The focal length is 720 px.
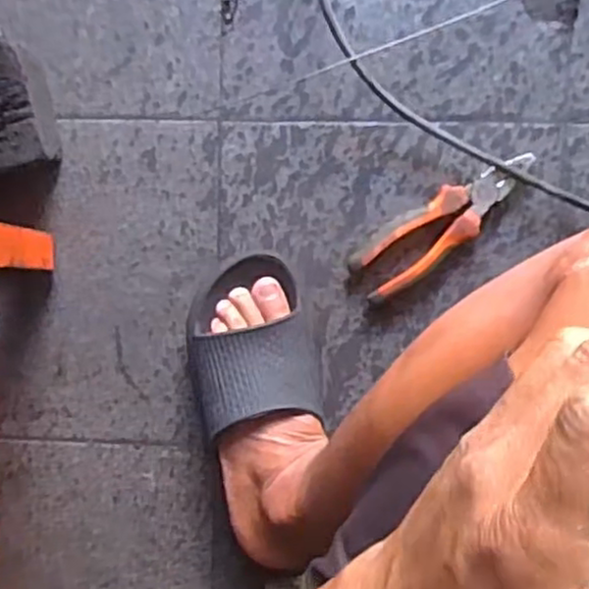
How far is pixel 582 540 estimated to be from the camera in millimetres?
186

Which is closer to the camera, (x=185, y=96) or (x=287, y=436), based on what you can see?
(x=287, y=436)

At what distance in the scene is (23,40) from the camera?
2.150 feet

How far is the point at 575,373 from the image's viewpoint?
0.689ft

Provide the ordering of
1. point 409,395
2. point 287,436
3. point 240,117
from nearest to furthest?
1. point 409,395
2. point 287,436
3. point 240,117

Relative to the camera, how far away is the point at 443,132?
62.3 centimetres

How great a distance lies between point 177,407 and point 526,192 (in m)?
0.368

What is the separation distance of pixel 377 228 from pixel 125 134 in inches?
9.60

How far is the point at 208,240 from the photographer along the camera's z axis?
65.7cm

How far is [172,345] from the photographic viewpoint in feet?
2.165

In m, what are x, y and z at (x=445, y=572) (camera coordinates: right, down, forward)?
(0.047, 0.086, 0.218)

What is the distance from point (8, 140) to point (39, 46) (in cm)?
10.6

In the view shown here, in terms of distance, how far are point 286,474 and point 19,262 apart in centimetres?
27.6

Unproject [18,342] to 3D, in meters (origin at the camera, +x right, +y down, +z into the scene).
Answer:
(-0.263, 0.045, 0.674)

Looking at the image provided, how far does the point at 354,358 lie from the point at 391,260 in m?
0.094

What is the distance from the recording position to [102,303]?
663 mm

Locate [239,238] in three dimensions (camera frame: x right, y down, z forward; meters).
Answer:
(-0.051, -0.051, 0.655)

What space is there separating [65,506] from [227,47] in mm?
453

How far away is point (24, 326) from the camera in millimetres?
672

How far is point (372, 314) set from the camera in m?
0.646

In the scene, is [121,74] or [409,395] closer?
[409,395]

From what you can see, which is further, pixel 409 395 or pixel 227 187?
pixel 227 187

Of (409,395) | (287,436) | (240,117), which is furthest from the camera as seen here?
(240,117)
